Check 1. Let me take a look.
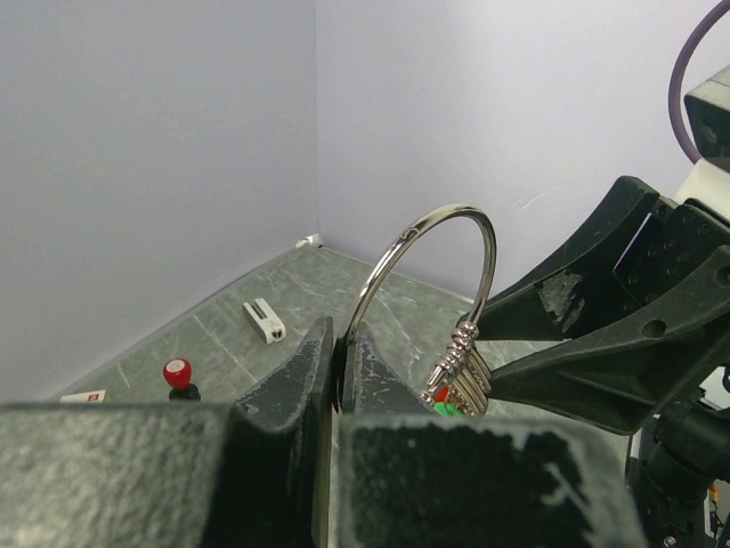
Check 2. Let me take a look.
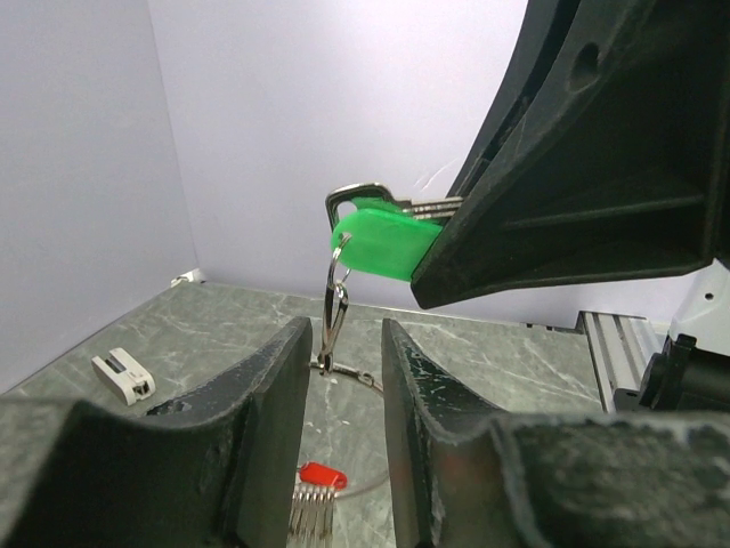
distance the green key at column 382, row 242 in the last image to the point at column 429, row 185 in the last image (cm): 58.0
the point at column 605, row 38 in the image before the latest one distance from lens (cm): 61.7
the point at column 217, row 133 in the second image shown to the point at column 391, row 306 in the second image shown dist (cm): 41.9
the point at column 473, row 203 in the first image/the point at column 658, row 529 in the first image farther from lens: point at column 473, row 203 in the first image
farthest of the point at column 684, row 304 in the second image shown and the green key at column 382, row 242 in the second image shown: point at column 684, row 304 in the second image shown
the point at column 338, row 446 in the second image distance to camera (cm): 47.1
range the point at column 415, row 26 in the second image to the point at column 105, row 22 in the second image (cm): 44.6
